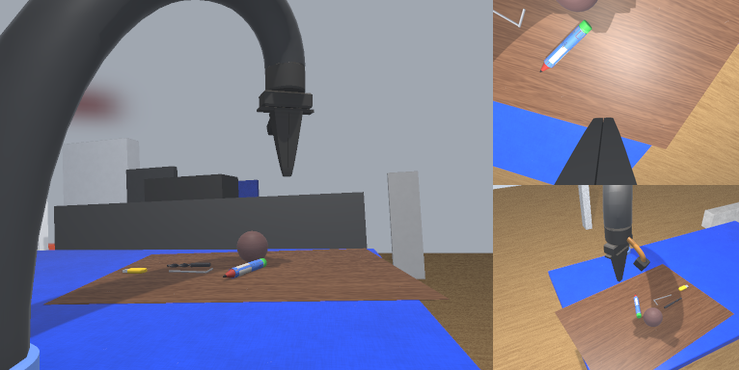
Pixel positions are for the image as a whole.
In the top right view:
Input: What move in the plane at right angles to the fingers makes the tool tip face the hex key head-on?
Output: 15.5 centimeters left; 6.3 centimeters up
Input: Sideways move to line up with the marker, please.
Output: 6.7 centimeters left
Input: Tool frame: the marker's up/down offset from the tool axis?
Output: 2.8 centimeters up
Input: Along the approach vector, what's the offset from the TCP to the marker?
Output: Approximately 15.9 centimeters
